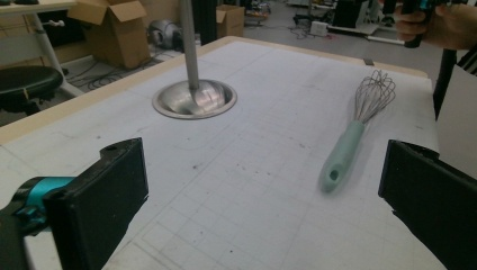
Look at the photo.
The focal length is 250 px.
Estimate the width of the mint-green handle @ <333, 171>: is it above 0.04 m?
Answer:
No.
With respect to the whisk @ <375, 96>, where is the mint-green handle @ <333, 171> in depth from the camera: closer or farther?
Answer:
Closer.
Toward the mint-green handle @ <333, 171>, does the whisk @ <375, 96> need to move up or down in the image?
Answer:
Down.
